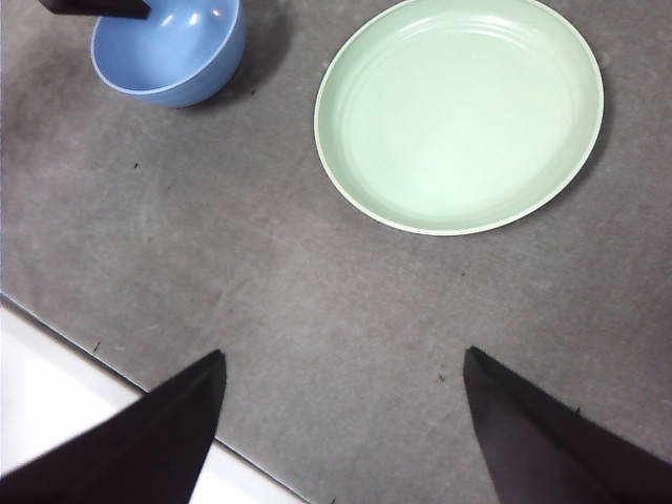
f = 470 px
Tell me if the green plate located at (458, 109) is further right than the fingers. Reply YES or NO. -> YES.
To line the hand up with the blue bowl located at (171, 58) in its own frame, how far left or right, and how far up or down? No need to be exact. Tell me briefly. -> Go 159mm to the left and 79mm up.
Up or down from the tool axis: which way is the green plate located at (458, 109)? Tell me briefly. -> It's up.
